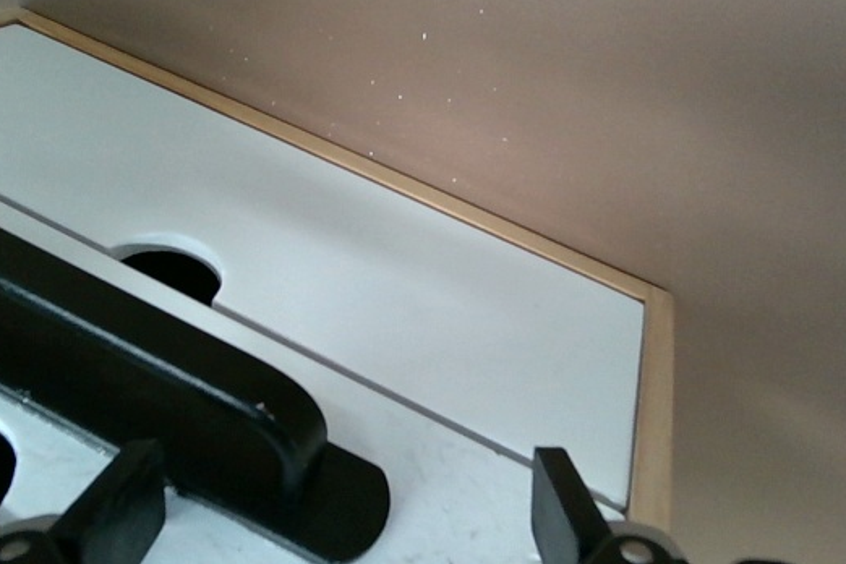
**How much left-right adjustment before the fingers are lined up with the handle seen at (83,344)?**
About 2.6in to the left.

**For this image, determine the depth of the handle.**
About 6.0in from the camera.

